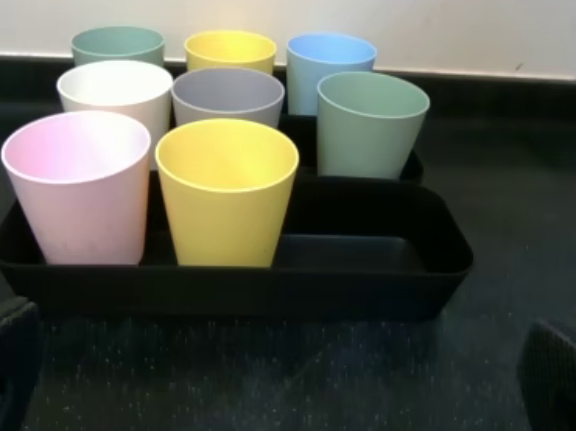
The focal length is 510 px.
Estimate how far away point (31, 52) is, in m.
0.477
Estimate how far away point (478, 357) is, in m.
0.267
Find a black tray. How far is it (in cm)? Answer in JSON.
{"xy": [235, 287], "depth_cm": 26.3}
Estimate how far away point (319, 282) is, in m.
0.261
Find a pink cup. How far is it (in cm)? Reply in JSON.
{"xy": [80, 185], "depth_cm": 24.1}
